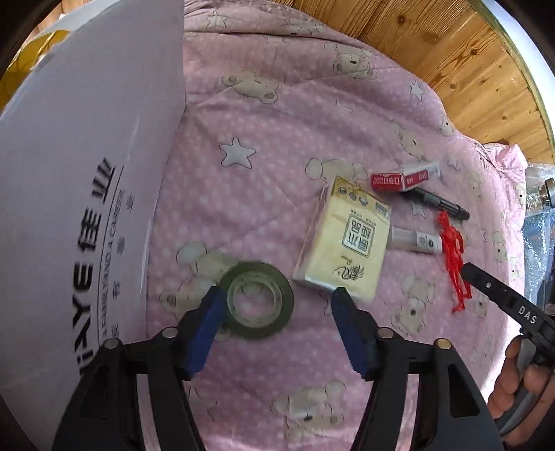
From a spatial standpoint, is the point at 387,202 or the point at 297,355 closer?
the point at 297,355

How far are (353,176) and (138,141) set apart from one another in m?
0.16

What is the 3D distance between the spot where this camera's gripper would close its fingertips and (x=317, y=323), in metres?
0.04

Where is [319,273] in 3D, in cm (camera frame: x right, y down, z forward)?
(2.4, 2.3, 12.2)

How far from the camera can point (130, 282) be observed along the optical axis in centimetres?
9.3

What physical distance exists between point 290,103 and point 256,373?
0.22 metres

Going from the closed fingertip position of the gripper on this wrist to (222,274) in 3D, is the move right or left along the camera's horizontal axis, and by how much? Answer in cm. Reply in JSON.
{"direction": "left", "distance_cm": 3.5}

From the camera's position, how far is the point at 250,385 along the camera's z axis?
0.12 m

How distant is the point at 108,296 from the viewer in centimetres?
6.8

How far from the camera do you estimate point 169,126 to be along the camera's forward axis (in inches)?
4.81

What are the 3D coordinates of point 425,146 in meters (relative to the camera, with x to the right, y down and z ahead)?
(0.184, -0.109, 0.201)

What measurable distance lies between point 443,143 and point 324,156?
0.703 feet

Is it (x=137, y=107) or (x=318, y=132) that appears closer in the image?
(x=137, y=107)

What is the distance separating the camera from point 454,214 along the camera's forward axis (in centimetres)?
19.4

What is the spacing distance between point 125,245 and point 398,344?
0.427 ft

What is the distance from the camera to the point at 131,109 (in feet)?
0.21

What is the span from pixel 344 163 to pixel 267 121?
74mm

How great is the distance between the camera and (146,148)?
9.4cm

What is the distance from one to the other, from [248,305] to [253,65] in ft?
0.70

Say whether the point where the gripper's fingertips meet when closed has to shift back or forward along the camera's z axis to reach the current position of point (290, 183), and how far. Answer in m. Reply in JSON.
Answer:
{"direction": "forward", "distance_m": 0.024}

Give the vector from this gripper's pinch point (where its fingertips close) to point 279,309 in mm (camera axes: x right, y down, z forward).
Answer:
(2, 13, 1)

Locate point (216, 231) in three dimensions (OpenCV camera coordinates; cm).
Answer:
(-4.0, -0.2, 13.6)

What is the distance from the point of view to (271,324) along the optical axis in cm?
12.8

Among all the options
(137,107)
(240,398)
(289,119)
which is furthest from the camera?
(289,119)

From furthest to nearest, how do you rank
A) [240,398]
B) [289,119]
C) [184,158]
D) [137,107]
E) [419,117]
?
1. [419,117]
2. [289,119]
3. [184,158]
4. [240,398]
5. [137,107]

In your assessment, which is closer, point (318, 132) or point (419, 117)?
point (318, 132)

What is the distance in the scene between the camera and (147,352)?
64mm
